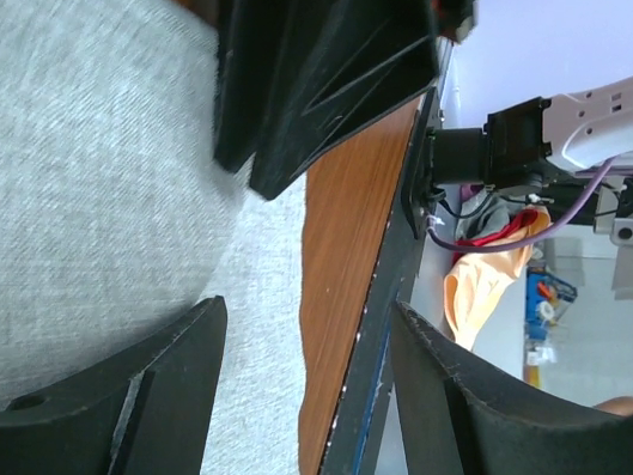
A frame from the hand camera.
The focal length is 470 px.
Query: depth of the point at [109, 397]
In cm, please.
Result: 7.4 cm from the camera.
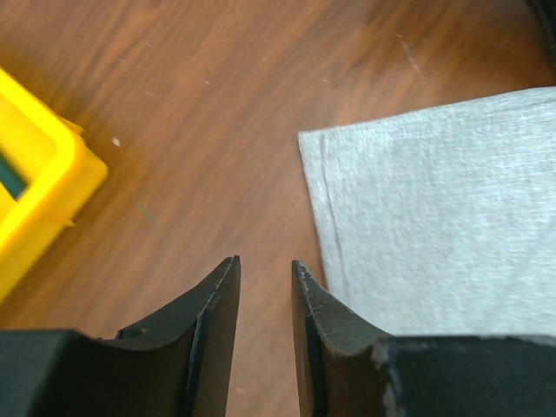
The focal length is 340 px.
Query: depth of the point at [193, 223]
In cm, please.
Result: 26.2 cm from the camera.
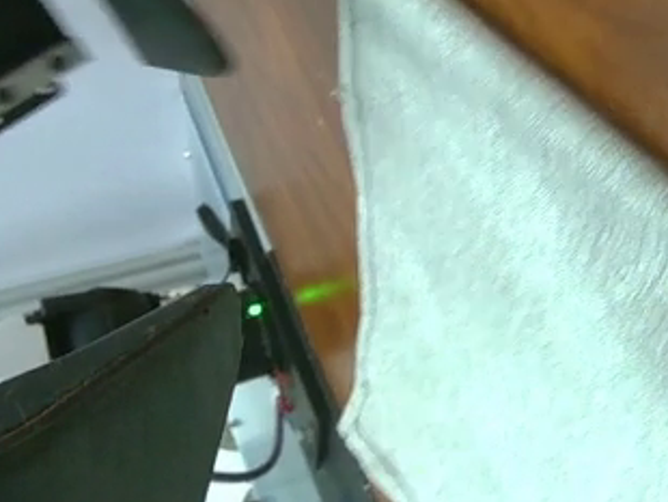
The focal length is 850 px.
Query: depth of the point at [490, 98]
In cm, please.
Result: 22.7 cm from the camera.
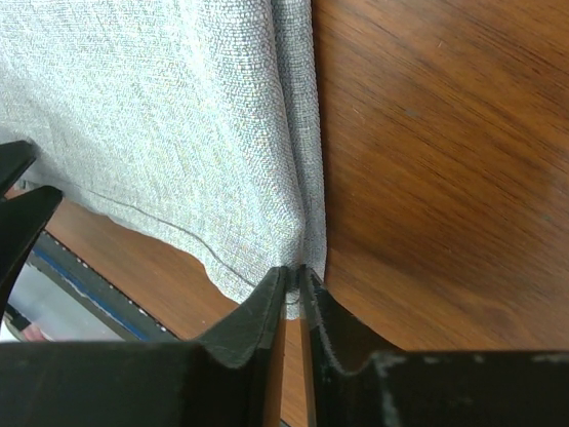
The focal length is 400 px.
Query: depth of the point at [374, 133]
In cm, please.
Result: 11.8 cm from the camera.
